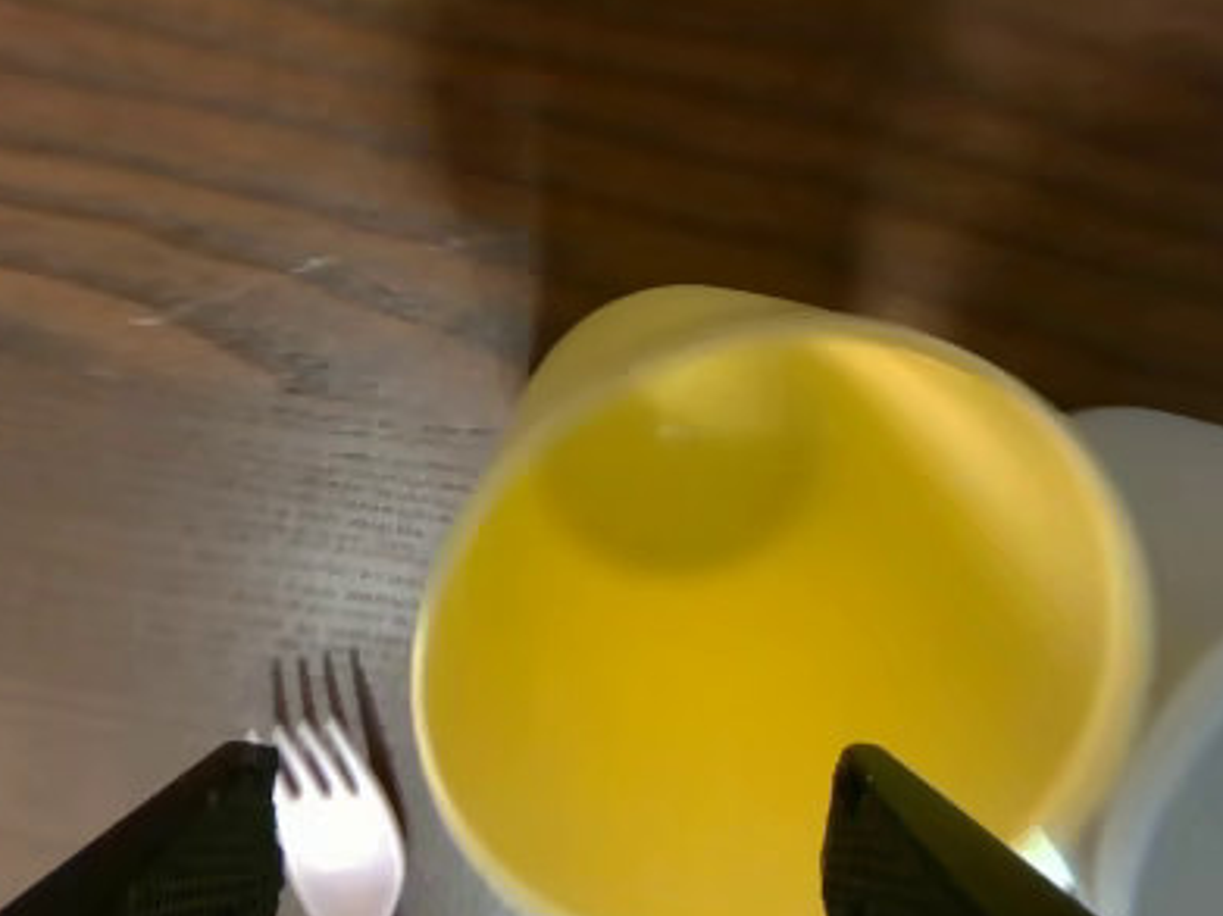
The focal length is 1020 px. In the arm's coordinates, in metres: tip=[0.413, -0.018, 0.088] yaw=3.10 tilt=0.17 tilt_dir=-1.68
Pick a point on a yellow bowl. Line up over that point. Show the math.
Yellow bowl: pixel (789, 561)
Where the gripper would land: (519, 487)
Gap right in the picture ≈ 0.047 m
Gap up in the picture ≈ -0.010 m
Picture right, in the arm's axes = (cos(yaw), sin(yaw)) = (cos(3.10), sin(3.10)) = (-0.999, 0.042)
Picture up, in the arm's axes = (-sin(yaw), cos(yaw)) = (-0.042, -0.999)
Move = gap right · picture right + gap up · picture up = 0.047 · (-0.999, 0.042) + (-0.010) · (-0.042, -0.999) = (-0.047, 0.012) m
Target = tip + move = (0.413, -0.018) + (-0.047, 0.012) = (0.366, -0.006) m
Distance to move = √((-0.047)² + 0.012²) = 0.049 m
Lined up before the move (within 0.02 m)? 0.049 ≥ 0.02, so no
